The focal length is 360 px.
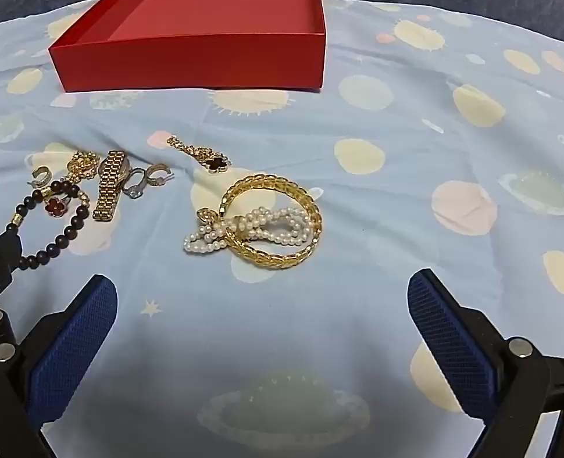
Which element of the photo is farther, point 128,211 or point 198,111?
point 198,111

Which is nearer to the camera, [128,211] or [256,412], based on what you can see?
[256,412]

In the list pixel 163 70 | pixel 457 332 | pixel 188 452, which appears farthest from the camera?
pixel 163 70

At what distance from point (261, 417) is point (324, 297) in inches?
2.65

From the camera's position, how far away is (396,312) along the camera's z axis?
175mm

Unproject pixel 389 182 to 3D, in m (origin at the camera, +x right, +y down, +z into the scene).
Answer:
(0.069, -0.028, 0.222)

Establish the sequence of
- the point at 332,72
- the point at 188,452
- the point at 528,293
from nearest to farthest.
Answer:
1. the point at 188,452
2. the point at 528,293
3. the point at 332,72

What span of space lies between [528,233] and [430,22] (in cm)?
31.1

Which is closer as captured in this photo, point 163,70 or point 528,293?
point 528,293

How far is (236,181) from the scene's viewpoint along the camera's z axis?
0.207 m

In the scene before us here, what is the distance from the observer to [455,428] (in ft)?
0.458

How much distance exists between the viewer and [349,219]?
20.6 cm

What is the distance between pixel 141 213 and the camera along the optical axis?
20.5 cm

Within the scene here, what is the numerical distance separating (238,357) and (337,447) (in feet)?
0.209

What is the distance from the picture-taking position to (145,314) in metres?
0.170

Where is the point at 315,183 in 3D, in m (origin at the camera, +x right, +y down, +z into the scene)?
(0.021, -0.028, 0.220)

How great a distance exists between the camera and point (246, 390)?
0.502ft

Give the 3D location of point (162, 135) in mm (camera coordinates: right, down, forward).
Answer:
(-85, -65, 239)

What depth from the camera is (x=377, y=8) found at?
38.1cm

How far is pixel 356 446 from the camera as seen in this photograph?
139mm

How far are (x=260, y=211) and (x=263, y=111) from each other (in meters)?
0.103

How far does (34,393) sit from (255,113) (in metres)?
0.236

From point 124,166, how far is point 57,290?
9.2 centimetres
